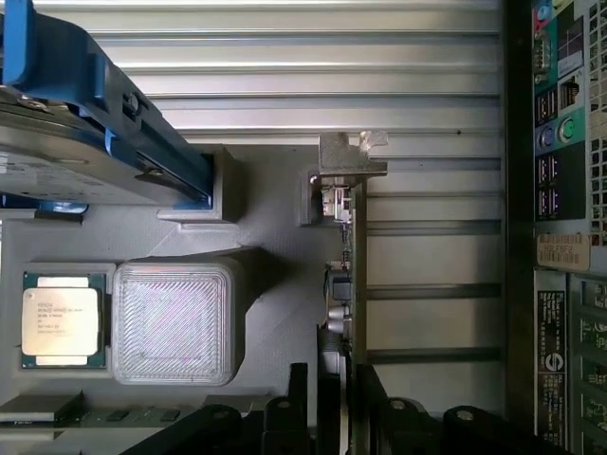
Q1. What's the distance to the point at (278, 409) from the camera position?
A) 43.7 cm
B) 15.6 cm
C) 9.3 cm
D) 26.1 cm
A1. C)

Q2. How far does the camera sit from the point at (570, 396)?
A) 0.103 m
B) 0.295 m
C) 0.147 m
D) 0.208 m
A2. D)

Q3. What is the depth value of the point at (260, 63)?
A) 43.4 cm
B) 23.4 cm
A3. B)

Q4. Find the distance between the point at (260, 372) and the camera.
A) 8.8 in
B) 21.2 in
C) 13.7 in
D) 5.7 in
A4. A)

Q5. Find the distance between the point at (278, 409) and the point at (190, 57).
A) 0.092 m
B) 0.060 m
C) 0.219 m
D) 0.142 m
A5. C)

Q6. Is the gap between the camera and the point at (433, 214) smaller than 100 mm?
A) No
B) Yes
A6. A)

